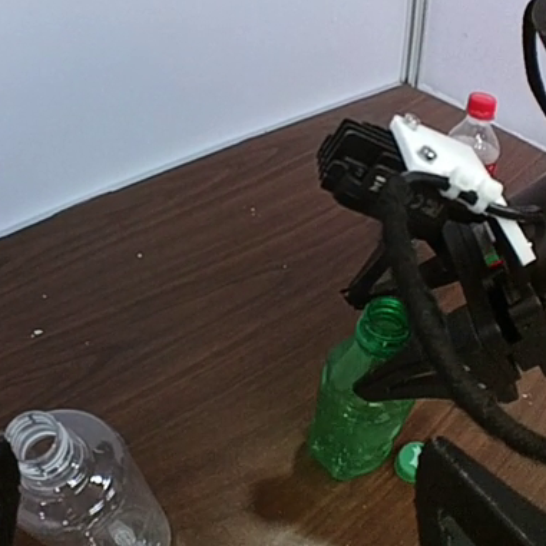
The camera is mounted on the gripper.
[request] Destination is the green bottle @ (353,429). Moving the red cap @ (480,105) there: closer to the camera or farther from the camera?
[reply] closer
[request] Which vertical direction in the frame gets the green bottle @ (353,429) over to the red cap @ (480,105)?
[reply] up
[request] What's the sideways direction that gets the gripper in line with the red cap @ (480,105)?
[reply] right
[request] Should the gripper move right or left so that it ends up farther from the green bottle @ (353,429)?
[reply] left
